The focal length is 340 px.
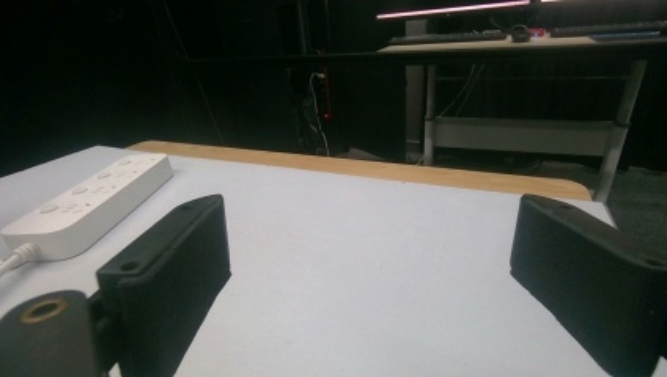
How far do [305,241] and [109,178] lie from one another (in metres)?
0.278

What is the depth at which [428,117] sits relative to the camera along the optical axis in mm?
1663

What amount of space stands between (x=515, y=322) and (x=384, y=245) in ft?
0.382

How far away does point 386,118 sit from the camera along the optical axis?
83.78 inches

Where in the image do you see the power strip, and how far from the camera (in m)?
(88, 198), 0.370 m

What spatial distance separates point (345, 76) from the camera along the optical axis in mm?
2180

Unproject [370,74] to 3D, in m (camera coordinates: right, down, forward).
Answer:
(0.227, -0.690, 2.074)

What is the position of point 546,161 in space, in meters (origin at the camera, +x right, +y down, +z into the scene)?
(1.270, -0.162, 2.021)

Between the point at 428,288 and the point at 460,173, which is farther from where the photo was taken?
the point at 460,173

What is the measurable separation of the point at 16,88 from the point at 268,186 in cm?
89.7

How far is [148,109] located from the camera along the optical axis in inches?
53.82

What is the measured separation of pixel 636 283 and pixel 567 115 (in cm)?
215.3

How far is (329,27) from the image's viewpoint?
208.7 cm

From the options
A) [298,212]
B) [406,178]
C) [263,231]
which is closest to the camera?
[263,231]

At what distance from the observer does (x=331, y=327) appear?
0.226 m

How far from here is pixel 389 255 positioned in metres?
0.290

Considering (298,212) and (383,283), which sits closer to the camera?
(383,283)

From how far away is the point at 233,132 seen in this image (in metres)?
1.678
